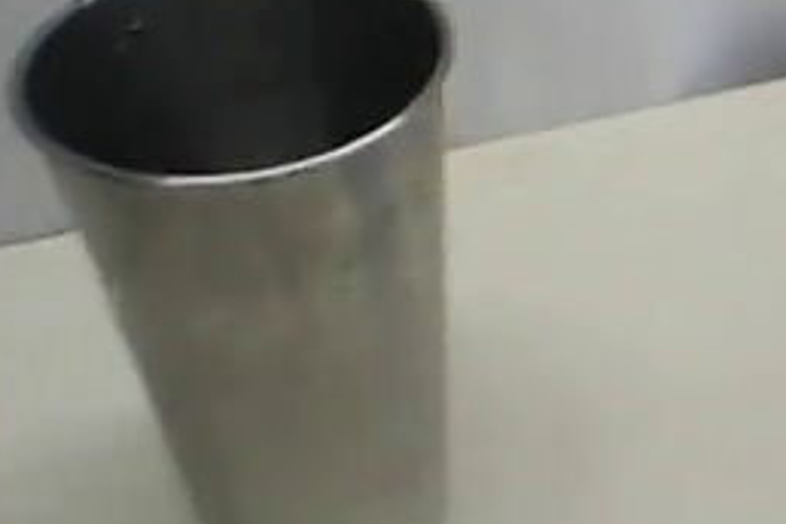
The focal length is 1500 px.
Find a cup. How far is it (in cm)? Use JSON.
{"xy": [230, 111], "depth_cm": 35.7}
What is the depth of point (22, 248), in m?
0.48
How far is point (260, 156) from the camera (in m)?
0.37
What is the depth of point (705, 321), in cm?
44.2
